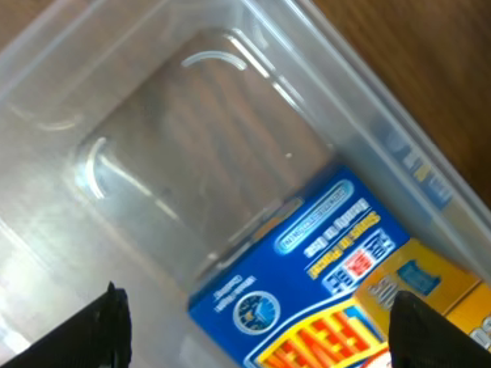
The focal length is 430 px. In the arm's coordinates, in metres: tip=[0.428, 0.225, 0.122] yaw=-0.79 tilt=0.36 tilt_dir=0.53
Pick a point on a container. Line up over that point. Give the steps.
Container: pixel (180, 92)
Spot straight below the gripper: (238, 214)
Gap right in the picture ≈ -0.030 m
Gap up in the picture ≈ 0.064 m
Picture right, in the arm's axes = (cos(yaw), sin(yaw)) = (cos(-0.79), sin(-0.79)) = (0.704, -0.710)
Picture up, in the arm's axes = (-sin(yaw), cos(yaw)) = (0.710, 0.704)
Move = gap right × picture right + gap up × picture up = -0.030 × (0.704, -0.710) + 0.064 × (0.710, 0.704) = (0.024, 0.066) m
Goal = tip + move = (0.428, 0.225) + (0.024, 0.066) = (0.452, 0.291) m
Distance to move = √(0.024² + 0.066²) = 0.070 m
Lined up before the move (within 0.02 m)? 0.070 ≥ 0.02, so no
